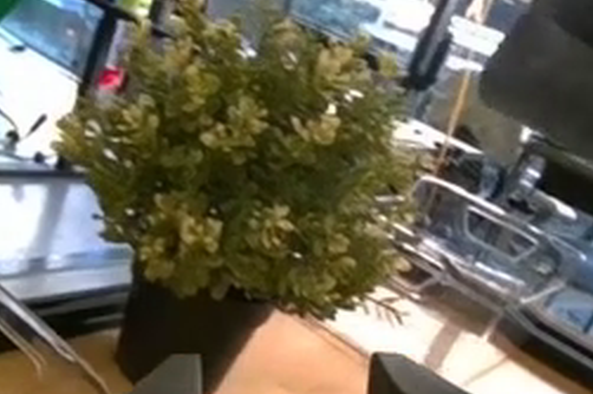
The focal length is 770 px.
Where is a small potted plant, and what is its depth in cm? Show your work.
Pixel: (249, 171)
Edges: (102, 215), (391, 136)
Size in pixels = sqrt((391 - 102)^2 + (215 - 136)^2) = 300 px
True size: about 14.1 cm
Depth = focal length * true size / size in pixels = 770 * 14.1 / 300 = 36.2 cm
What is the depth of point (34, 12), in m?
3.924
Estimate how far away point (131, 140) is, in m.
0.365
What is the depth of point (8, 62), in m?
3.981
